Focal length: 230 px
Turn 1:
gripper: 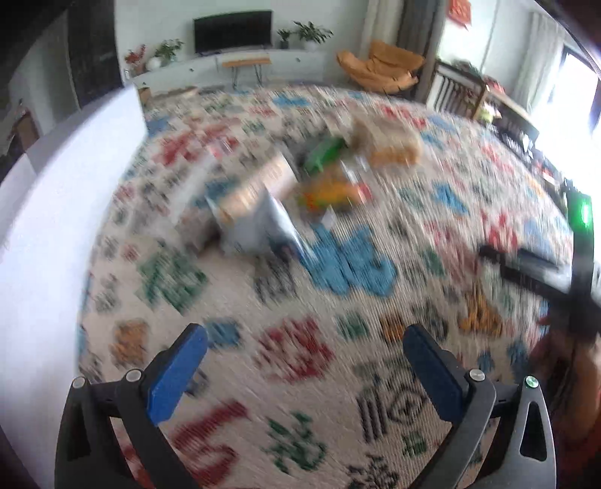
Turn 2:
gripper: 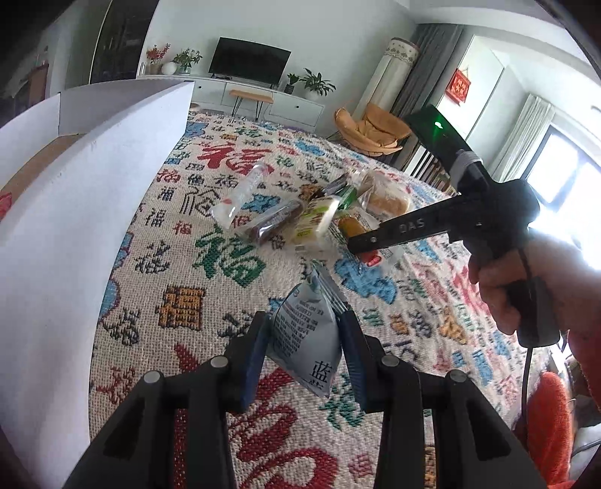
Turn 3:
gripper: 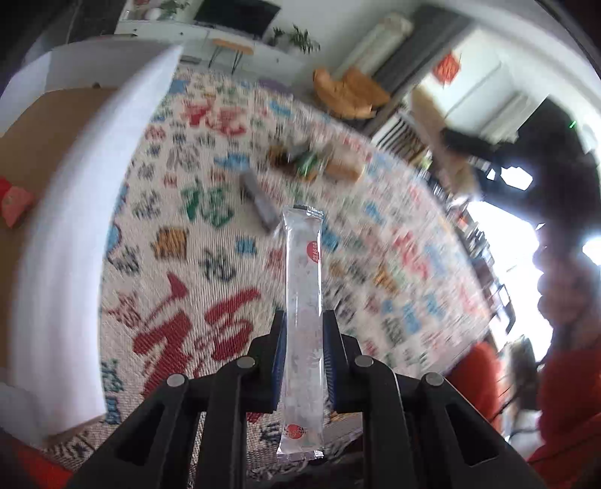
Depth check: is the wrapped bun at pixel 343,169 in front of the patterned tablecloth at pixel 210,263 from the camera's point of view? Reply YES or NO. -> NO
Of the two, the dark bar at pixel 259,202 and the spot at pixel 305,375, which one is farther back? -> the dark bar at pixel 259,202
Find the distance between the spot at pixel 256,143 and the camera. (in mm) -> 334 mm
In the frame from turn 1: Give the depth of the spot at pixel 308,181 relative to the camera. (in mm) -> 209 mm
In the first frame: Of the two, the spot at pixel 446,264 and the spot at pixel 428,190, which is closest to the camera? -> the spot at pixel 446,264
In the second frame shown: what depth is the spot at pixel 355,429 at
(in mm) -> 128 mm
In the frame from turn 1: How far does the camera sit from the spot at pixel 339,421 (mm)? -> 117 mm
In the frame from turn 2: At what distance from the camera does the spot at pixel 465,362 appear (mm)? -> 205 mm
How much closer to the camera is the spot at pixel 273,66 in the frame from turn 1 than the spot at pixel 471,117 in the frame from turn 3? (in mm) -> 332 mm
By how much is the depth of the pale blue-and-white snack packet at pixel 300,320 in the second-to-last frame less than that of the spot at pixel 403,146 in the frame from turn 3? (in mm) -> 1978 mm
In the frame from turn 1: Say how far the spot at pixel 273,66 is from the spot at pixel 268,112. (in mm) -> 2441 mm
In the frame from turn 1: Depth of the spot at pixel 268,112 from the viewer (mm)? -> 333 mm
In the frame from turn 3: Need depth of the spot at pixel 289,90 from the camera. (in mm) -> 2161 mm
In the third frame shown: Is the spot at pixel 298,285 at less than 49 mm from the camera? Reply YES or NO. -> NO
